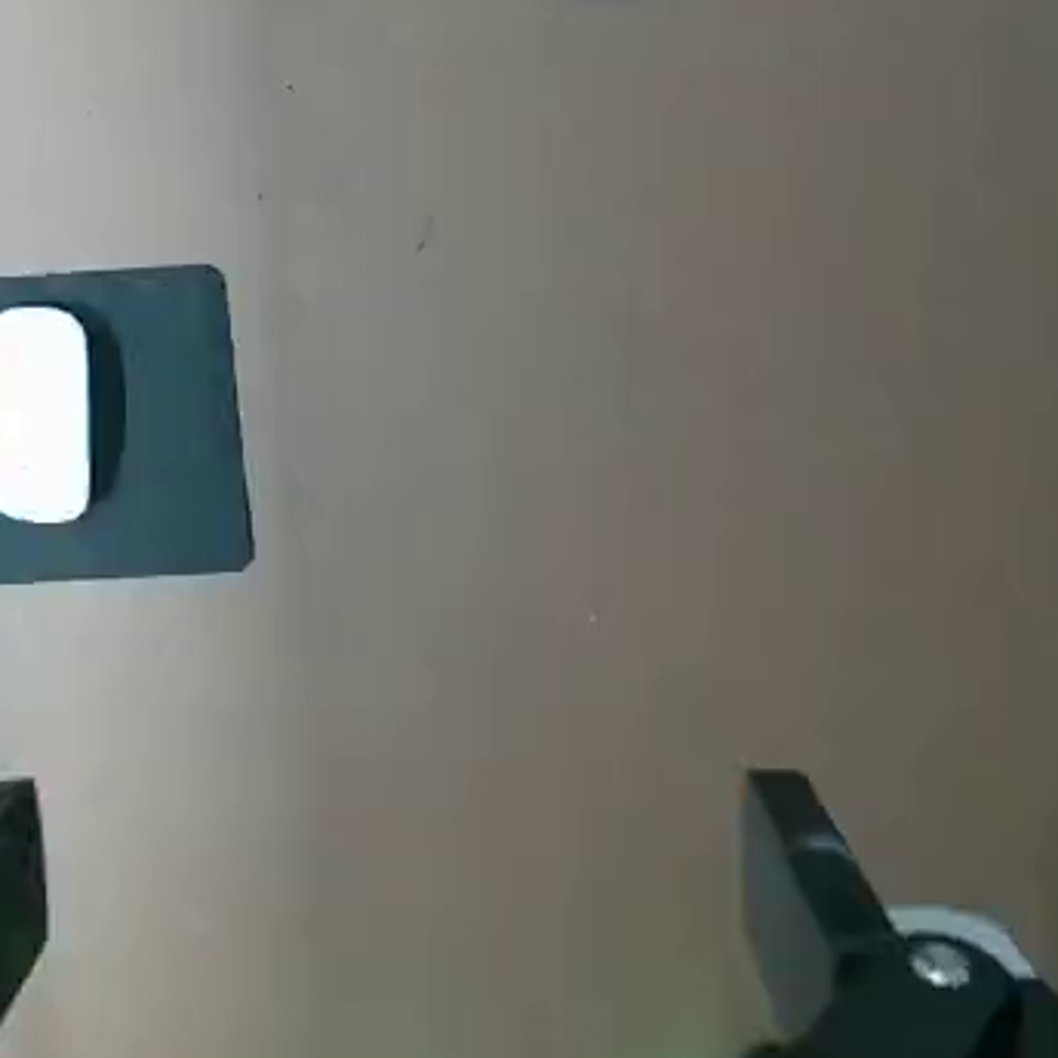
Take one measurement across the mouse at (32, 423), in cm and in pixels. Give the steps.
Actual span ≈ 11.0 cm
Edge pixels: (32, 309), (32, 521)
Span in pixels = 521 − 309 = 212 px
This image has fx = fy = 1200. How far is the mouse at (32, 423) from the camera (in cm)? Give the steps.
Distance from the camera = focal length × actual span ÷ span in pixels = 1200 × 11.0 ÷ 212 = 62.3 cm
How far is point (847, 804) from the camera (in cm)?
64.4
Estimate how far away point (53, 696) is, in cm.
65.1
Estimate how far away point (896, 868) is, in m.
0.649
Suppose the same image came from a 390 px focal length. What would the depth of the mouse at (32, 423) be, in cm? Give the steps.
Distance from the camera = focal length × actual span ÷ span in pixels = 390 × 11.0 ÷ 212 = 20.2 cm
